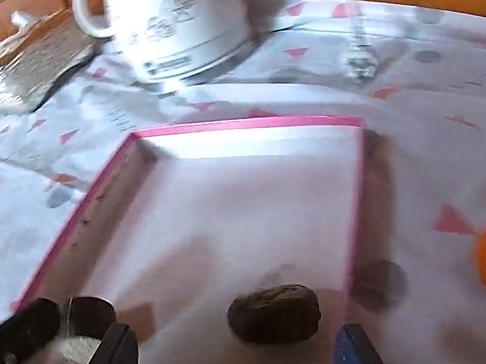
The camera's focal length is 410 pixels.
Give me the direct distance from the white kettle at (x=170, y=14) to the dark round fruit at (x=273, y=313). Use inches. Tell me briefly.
About 12.4 inches, straight-line.
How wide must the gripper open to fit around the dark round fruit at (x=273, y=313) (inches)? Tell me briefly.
I'd say 1.1 inches.
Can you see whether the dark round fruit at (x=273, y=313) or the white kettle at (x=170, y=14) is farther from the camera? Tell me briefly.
Farther: the white kettle
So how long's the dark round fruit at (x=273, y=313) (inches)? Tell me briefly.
1.7 inches end to end.
